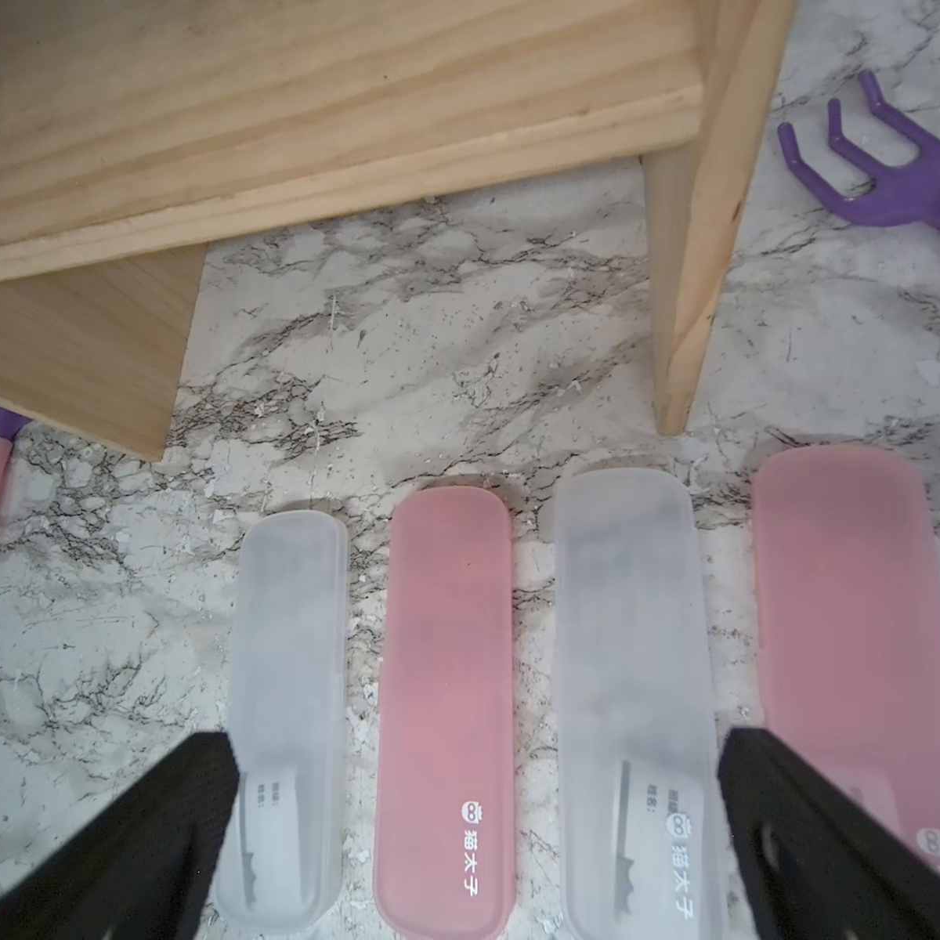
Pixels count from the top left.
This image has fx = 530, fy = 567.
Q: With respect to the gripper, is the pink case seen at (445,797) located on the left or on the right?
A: For the pink case seen at (445,797), it's left.
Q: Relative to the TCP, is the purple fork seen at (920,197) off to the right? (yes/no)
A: yes
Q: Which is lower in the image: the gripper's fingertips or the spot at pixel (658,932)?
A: In the image, the spot at pixel (658,932) appears lower than the gripper's fingertips.
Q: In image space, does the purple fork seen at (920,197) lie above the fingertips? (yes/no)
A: Yes.
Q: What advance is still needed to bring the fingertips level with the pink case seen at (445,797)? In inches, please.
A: 4.6 in more.
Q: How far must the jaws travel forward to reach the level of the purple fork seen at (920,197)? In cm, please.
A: 27.4 cm in the pointing direction.
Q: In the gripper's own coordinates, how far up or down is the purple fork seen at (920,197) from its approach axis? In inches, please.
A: It's 3.2 in up.
